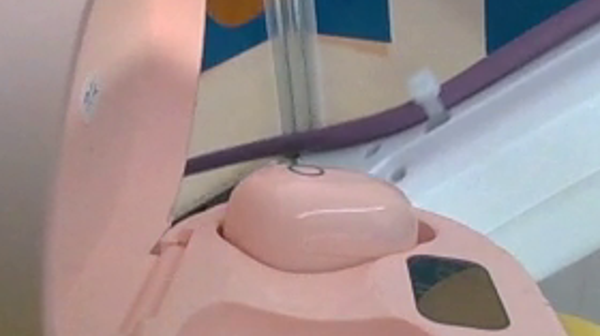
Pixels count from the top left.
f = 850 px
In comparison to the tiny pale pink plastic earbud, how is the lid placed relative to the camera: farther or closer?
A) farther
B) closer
B
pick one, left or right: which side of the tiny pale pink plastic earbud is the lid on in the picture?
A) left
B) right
A
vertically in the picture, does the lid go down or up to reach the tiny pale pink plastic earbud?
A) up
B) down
B
